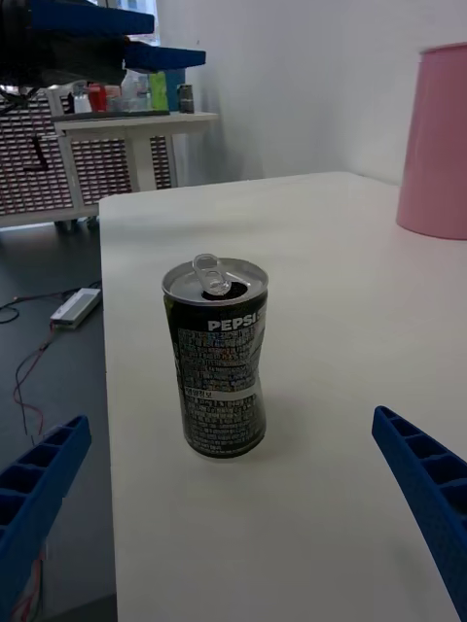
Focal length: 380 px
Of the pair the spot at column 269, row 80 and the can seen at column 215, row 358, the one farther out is the spot at column 269, row 80.
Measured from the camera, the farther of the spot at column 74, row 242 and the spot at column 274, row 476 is the spot at column 74, row 242.
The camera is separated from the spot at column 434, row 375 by 27.3 cm.
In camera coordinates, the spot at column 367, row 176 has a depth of 89.7 cm.
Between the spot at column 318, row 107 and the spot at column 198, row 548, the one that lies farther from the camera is the spot at column 318, row 107.
